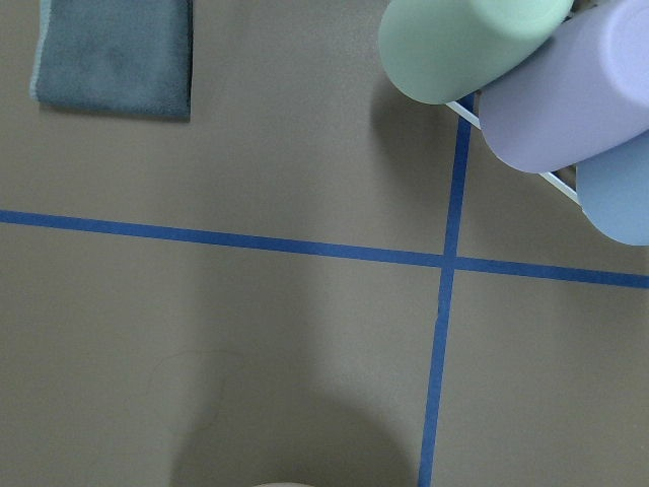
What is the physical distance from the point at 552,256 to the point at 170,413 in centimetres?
32.7

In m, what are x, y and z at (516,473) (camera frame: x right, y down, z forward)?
(0.149, 0.181, 0.366)

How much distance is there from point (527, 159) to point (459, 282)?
11.8 centimetres

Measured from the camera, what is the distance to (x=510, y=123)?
0.270 metres

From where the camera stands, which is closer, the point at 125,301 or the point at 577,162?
the point at 577,162

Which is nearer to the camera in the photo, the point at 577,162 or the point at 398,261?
the point at 577,162

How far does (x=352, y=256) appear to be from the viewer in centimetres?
36.9

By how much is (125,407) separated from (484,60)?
1.194 ft

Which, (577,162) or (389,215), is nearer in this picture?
(577,162)

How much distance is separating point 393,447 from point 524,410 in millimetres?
106

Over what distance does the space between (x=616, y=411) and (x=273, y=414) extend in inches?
10.49

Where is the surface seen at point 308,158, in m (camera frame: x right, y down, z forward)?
(-0.013, -0.065, 0.369)

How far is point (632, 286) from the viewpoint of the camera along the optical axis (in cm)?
35.7

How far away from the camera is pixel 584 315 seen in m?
0.360

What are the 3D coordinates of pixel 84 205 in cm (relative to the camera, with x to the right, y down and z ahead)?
(-19.5, -3.0, 38.0)

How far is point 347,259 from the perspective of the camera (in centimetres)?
36.9

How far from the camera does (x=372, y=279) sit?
1.209 feet

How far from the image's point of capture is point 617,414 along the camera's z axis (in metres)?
0.360

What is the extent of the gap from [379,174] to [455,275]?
9.9 centimetres

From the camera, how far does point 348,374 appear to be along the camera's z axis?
0.372m

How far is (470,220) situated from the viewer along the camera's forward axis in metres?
0.363
